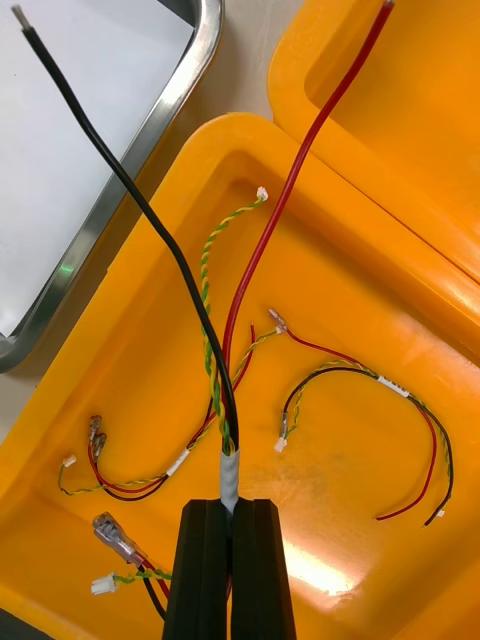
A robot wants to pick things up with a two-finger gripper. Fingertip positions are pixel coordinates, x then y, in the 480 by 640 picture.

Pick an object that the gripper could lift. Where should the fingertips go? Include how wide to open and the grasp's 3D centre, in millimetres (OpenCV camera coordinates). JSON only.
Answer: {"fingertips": [[263, 419], [297, 436]], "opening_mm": 26, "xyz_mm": [33, 73, 265]}

